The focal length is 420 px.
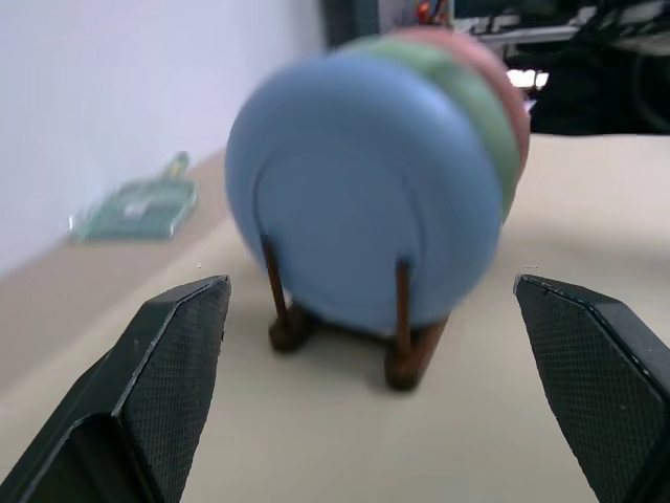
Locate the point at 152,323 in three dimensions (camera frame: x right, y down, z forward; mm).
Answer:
(-31, 12, 70)

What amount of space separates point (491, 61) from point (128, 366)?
1.012 ft

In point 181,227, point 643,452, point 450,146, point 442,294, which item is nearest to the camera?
point 643,452

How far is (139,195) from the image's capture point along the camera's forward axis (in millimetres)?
570

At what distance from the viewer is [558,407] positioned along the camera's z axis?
80 millimetres

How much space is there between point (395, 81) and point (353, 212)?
0.073 metres

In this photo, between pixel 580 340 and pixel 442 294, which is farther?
pixel 442 294

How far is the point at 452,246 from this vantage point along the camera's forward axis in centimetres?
22.0

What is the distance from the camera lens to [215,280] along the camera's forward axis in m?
0.093

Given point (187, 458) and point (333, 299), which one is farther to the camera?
point (333, 299)

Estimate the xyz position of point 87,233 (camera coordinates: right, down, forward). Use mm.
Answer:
(-316, -26, 522)

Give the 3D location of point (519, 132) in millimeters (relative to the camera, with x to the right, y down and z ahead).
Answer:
(142, -93, 315)

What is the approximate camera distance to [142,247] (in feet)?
1.597

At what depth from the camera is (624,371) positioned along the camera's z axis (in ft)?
0.207

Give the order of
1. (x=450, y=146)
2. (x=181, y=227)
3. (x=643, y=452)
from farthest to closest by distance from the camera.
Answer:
1. (x=181, y=227)
2. (x=450, y=146)
3. (x=643, y=452)

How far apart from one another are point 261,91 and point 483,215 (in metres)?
0.140

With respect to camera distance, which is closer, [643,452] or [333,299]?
[643,452]

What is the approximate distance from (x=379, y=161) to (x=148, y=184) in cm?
48.1

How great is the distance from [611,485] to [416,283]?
0.178 meters

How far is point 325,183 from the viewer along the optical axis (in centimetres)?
23.4

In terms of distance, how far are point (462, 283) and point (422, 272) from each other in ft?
0.079

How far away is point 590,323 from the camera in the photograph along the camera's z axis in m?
0.071

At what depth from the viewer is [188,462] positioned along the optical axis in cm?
7.4
